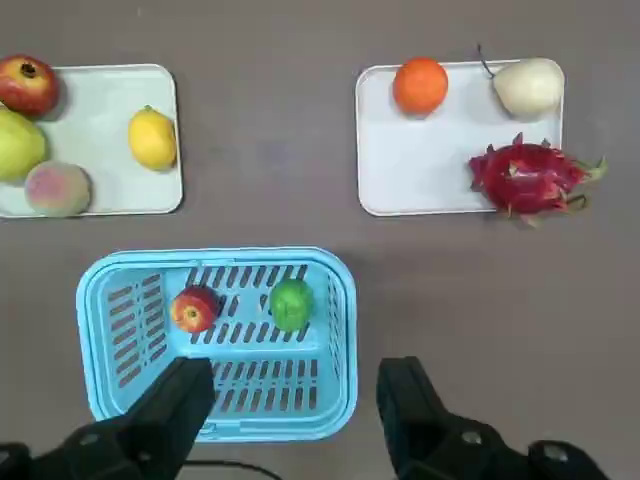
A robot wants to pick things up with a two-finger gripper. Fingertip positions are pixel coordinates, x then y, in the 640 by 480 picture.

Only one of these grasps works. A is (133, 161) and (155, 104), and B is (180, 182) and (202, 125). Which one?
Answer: A

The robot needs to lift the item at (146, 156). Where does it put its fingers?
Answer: [[142, 168], [169, 113]]

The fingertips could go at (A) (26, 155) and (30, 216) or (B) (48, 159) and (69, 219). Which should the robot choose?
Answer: B

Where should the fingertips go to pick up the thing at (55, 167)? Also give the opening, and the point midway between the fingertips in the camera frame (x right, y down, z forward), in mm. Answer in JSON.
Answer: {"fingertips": [[56, 157], [63, 220]], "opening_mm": 90, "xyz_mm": [-382, -80, 557]}

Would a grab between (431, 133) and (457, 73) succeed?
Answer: No

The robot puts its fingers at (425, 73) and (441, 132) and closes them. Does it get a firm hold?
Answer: No

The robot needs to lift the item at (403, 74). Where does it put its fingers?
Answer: [[395, 64], [441, 111]]

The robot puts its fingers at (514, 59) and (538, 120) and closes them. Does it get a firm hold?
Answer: Yes

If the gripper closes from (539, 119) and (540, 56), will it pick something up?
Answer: Yes

